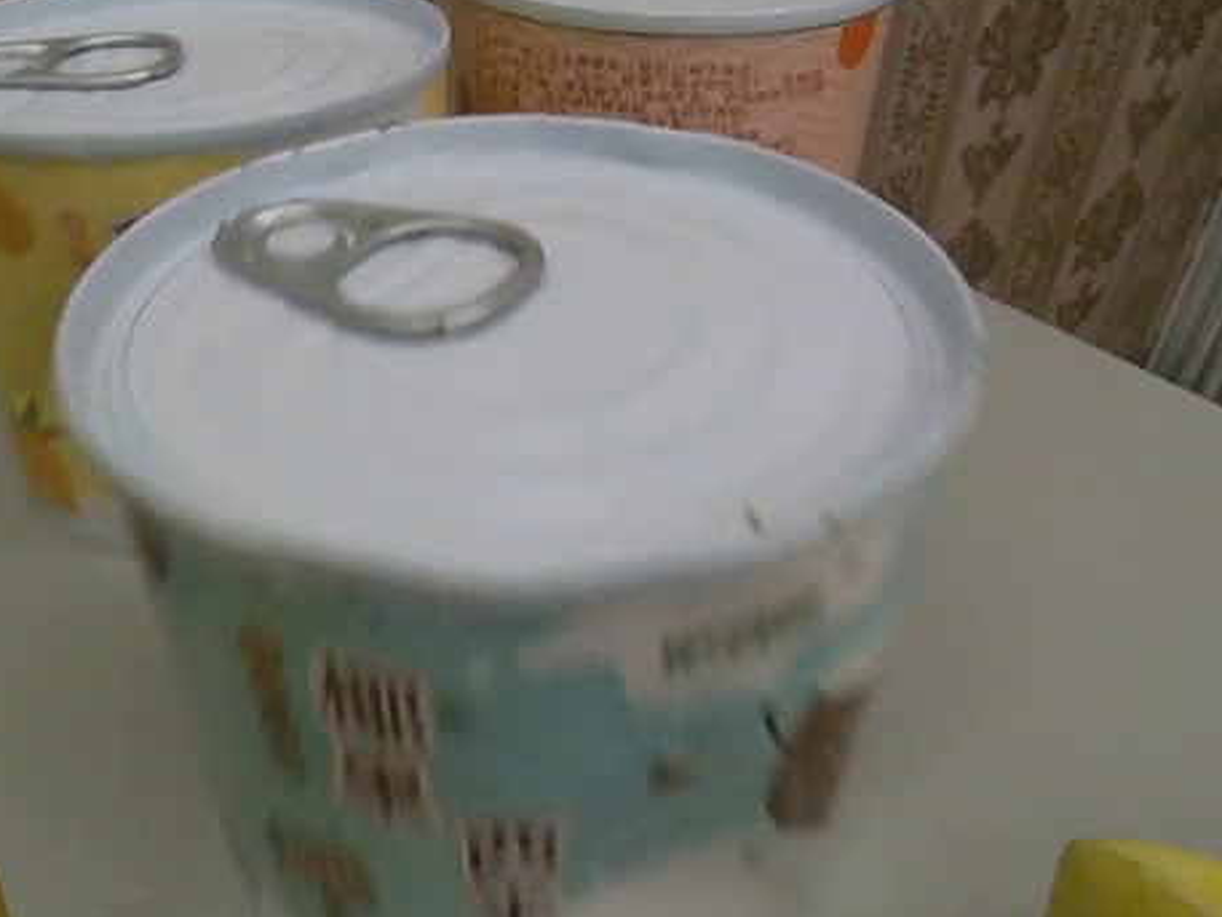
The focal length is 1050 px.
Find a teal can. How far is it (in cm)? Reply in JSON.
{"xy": [525, 602], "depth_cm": 6.3}
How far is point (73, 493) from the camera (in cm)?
15.3
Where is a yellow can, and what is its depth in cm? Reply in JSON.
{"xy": [153, 145], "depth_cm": 11.5}
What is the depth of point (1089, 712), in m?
0.13
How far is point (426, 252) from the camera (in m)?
0.10
